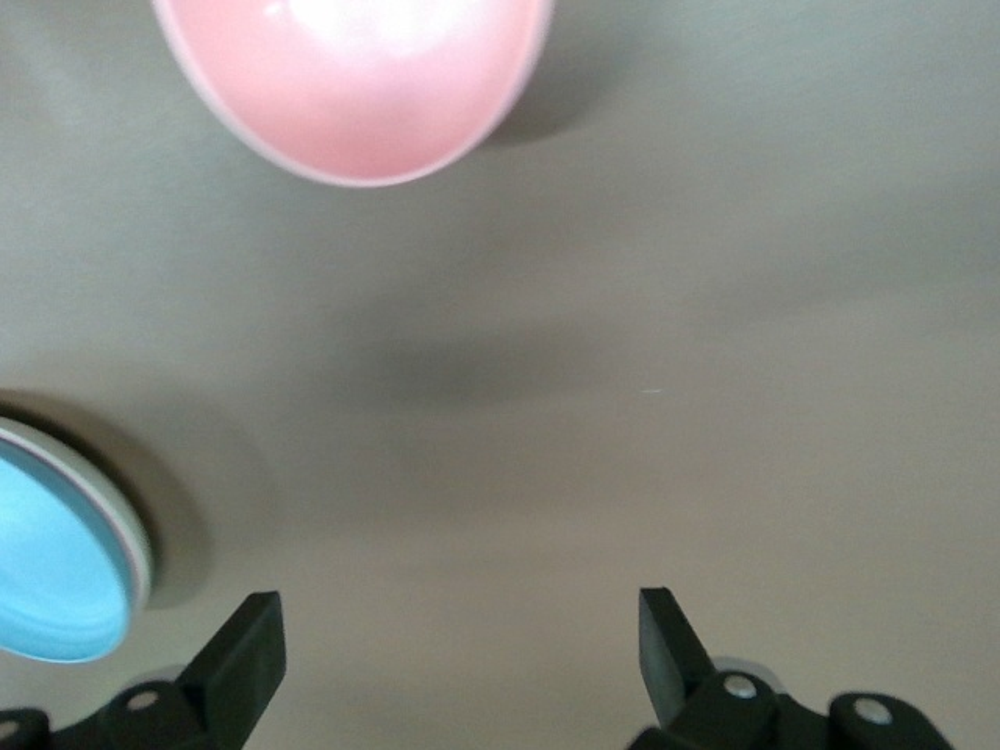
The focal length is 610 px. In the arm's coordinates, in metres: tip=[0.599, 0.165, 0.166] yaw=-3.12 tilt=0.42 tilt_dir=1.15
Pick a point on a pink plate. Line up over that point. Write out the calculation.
Pink plate: at (355, 92)
Where the gripper would land: (539, 342)
Gap right in the image ≈ -0.078 m
Gap up in the image ≈ 0.116 m
Image right, in the arm's axes = (cos(yaw), sin(yaw)) = (cos(-3.12), sin(-3.12)) = (-1.000, -0.022)
Image up, in the arm's axes = (-sin(yaw), cos(yaw)) = (0.022, -1.000)
Move = gap right × image right + gap up × image up = -0.078 × (-1.000, -0.022) + 0.116 × (0.022, -1.000) = (0.081, -0.114) m
Goal = tip + move = (0.599, 0.165) + (0.081, -0.114) = (0.680, 0.051) m
Length of the move = √(0.081² + (-0.114)²) = 0.140 m
Lined up before the move (within 0.02 m)? 0.140 ≥ 0.02, so no
